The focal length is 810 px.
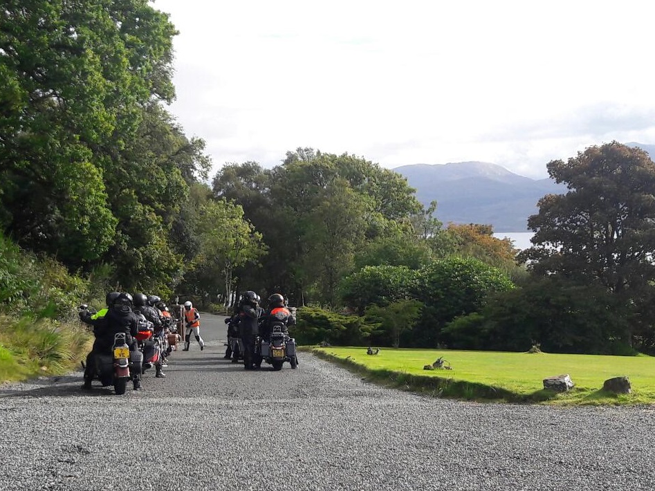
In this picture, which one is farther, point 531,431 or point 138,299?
point 138,299

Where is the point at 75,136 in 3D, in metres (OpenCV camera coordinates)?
(-6.67, -2.89, 22.18)

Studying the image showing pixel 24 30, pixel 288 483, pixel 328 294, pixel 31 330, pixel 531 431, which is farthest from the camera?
pixel 328 294

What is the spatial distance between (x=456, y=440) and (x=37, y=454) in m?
3.67

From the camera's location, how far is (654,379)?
14298 millimetres

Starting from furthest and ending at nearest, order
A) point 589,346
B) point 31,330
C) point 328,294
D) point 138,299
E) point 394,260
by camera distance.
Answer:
point 328,294 → point 394,260 → point 589,346 → point 31,330 → point 138,299

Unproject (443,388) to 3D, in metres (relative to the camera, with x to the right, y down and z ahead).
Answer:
(1.81, 2.22, 12.54)

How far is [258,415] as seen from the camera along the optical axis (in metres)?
9.32

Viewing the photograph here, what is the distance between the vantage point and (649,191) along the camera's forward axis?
34.1 meters

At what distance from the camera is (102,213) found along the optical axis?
25.3 meters

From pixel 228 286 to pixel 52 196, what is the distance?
3974cm

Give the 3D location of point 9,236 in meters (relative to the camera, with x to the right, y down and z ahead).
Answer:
(-9.53, -0.26, 25.26)

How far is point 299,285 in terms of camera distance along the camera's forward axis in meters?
69.4

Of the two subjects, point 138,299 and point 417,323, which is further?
point 417,323

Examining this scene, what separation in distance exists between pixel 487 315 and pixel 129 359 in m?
21.8

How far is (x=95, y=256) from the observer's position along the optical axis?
2793 centimetres

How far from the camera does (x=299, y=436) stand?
782 cm

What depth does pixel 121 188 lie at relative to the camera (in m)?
31.4

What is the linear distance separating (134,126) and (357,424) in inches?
707

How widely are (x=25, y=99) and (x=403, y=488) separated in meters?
17.6

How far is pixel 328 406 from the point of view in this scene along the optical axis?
10.3 meters

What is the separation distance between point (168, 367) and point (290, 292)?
56219mm

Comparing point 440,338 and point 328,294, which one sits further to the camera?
point 328,294
